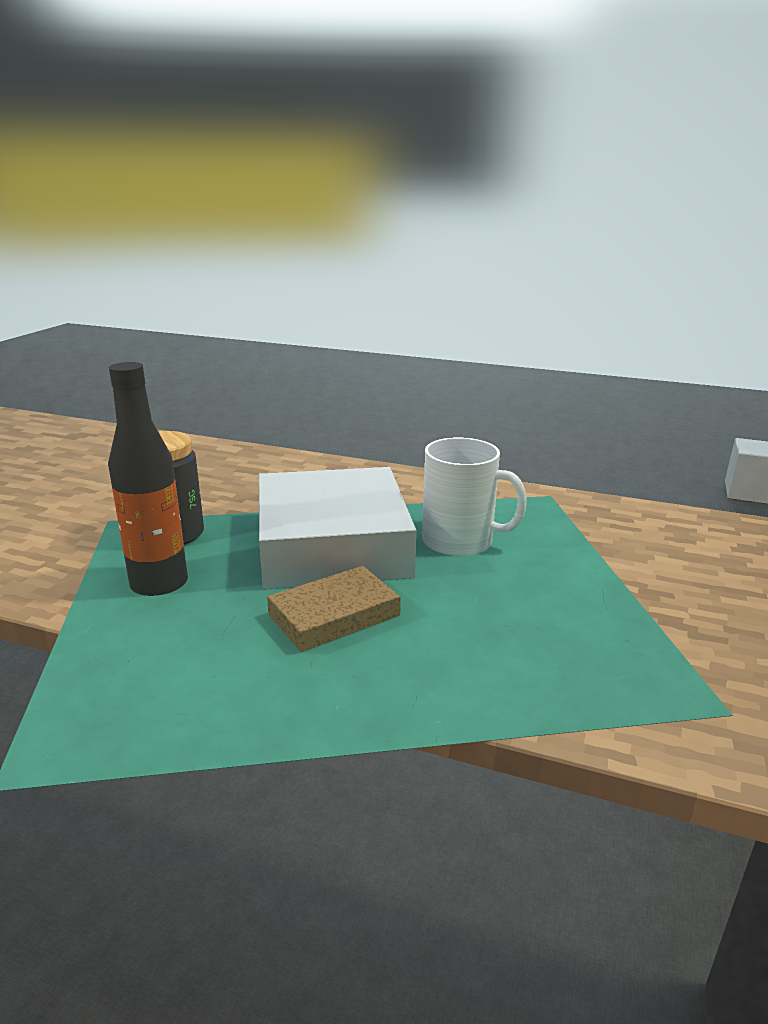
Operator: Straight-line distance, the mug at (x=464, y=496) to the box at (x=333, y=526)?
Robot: About 5.8 inches
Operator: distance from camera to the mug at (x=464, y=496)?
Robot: About 30.8 inches
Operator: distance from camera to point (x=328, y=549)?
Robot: About 29.1 inches
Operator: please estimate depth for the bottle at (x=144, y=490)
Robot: About 26.9 inches
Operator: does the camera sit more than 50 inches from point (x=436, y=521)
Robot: No
